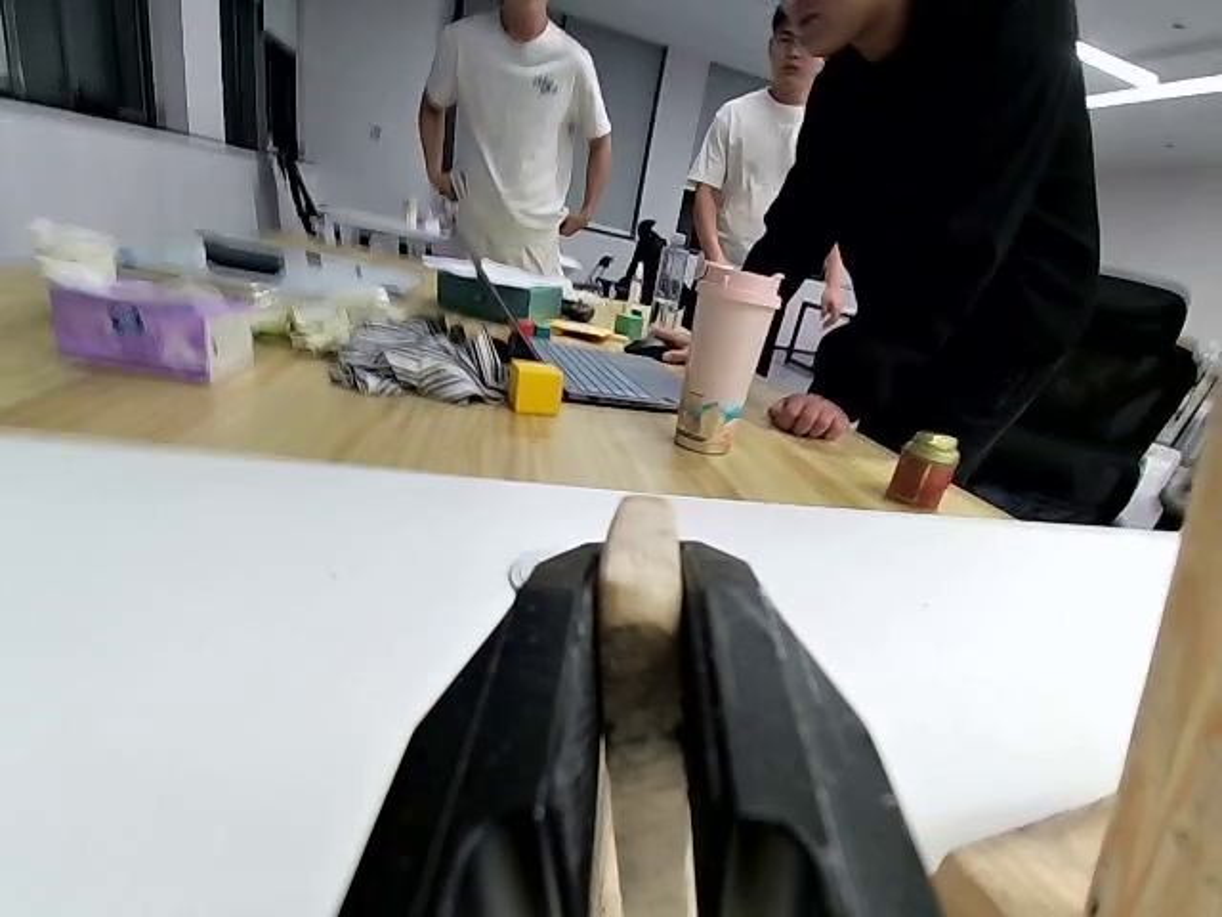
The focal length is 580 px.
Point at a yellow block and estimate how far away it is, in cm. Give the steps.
Location: (537, 383)
Edge pixels: (510, 387), (562, 387)
Apparent size = 562 - 510 = 52 px
Actual size: about 5.0 cm
Depth = focal length * actual size / apparent size = 580 * 5.0 / 52 = 55.8 cm
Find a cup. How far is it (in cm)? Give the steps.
Location: (739, 300)
Edge pixels: (703, 453), (744, 272)
Apparent size = sqrt((744 - 703)^2 + (453 - 272)^2) = 186 px
Actual size: about 16.9 cm
Depth = focal length * actual size / apparent size = 580 * 16.9 / 186 = 52.7 cm
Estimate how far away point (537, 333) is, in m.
0.901
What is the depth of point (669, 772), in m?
0.082
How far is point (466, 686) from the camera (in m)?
0.064
